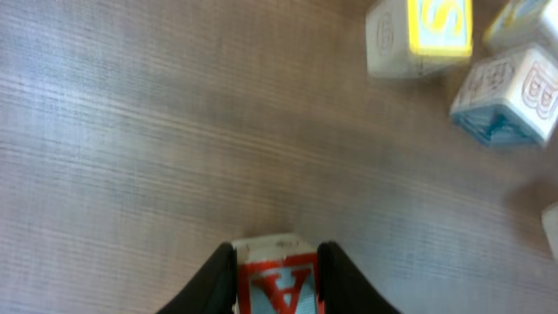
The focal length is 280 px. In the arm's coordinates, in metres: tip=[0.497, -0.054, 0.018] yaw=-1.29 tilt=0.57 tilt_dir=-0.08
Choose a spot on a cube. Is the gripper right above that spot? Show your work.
Cube: at (419, 30)
Going straight down, the gripper lands at: (277, 257)
Offset right in the picture ≈ 0.055 m
Offset up in the picture ≈ 0.085 m
Picture right, in the arm's axes = (cos(yaw), sin(yaw)) = (cos(-1.29), sin(-1.29)) = (0.277, -0.961)
Picture up, in the arm's axes = (-sin(yaw), cos(yaw)) = (0.961, 0.277)
Move = offset right · picture right + offset up · picture up = 0.055 · (0.277, -0.961) + 0.085 · (0.961, 0.277) = (0.097, -0.029) m
Goal = tip + move = (0.497, -0.054) + (0.097, -0.029) = (0.594, -0.083) m
Distance to move = √(0.097² + (-0.029)²) = 0.101 m
Lined up (within 0.02 m)? 0.101 ≥ 0.02, so no
